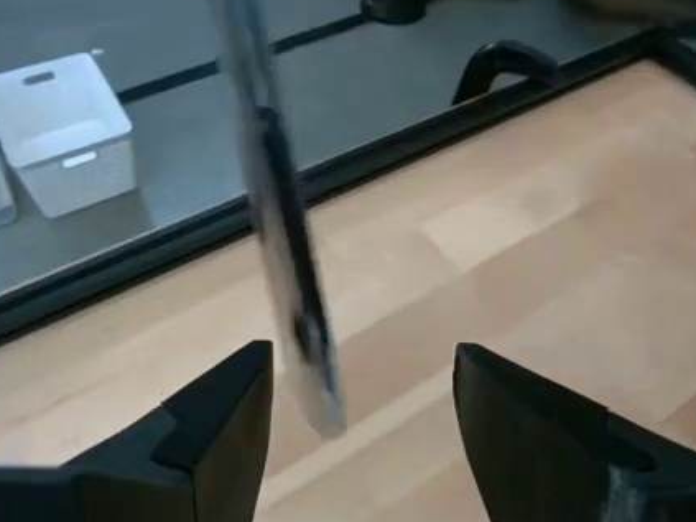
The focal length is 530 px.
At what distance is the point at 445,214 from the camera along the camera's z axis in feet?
1.314

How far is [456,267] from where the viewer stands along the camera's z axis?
37.3 centimetres

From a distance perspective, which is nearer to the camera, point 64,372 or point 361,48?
point 64,372

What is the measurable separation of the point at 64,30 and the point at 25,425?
2126 mm

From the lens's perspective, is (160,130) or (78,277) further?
(160,130)

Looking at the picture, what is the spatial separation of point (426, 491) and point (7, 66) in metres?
2.102

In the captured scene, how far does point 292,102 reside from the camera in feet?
6.211

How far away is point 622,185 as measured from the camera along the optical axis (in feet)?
1.465

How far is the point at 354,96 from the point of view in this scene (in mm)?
1957

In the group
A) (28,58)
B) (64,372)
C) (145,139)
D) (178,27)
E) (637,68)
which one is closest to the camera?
(64,372)

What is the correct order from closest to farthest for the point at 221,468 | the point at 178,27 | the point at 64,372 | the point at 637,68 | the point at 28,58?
1. the point at 221,468
2. the point at 64,372
3. the point at 637,68
4. the point at 28,58
5. the point at 178,27

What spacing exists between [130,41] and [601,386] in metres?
2.079

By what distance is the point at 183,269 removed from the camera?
341mm

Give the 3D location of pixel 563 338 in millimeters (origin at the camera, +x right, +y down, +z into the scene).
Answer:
(136, 50, 351)

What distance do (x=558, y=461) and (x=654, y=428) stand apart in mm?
303

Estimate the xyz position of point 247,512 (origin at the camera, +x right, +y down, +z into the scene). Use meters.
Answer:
(-0.016, 0.041, 0.084)

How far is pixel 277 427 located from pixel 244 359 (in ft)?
0.695

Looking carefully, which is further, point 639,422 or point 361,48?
point 361,48

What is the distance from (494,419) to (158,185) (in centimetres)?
155.1

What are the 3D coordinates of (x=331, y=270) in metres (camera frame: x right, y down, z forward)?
(-0.012, 0.007, 0.357)

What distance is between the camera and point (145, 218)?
1.424m

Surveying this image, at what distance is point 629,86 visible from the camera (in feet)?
1.741

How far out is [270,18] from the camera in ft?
7.227
